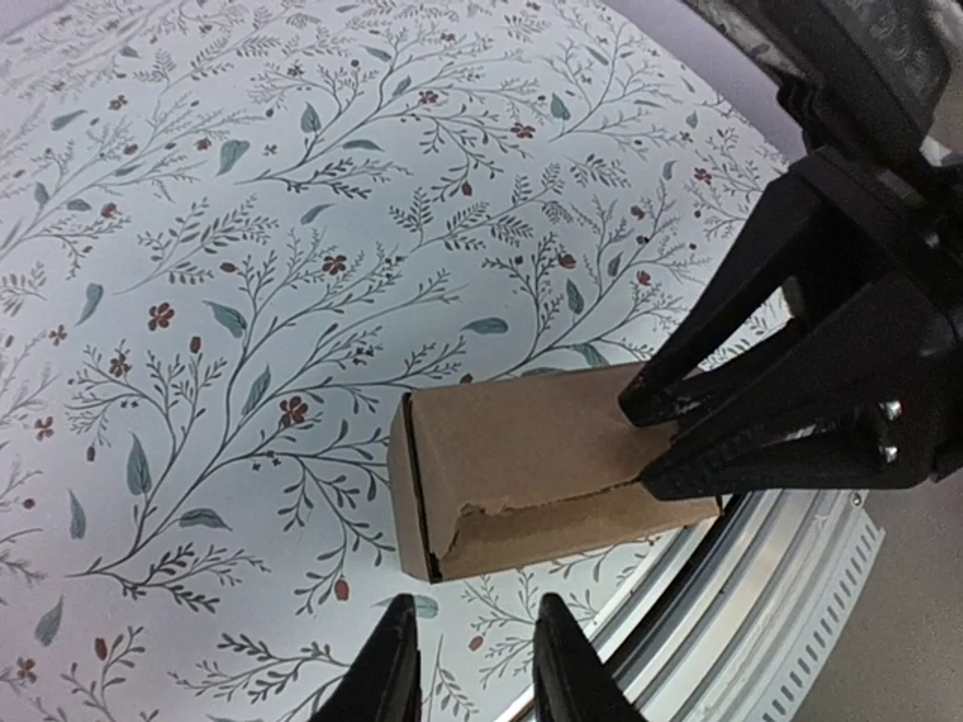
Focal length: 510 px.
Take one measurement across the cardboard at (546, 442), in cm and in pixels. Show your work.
Actual span ≈ 5.6 cm
Edges: (537, 376), (562, 555)
Span in pixels = √((562 − 537)² + (555 − 376)²) = 181 px
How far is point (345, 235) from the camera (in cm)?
29.2
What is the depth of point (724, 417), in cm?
10.5
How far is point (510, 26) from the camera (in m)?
0.416
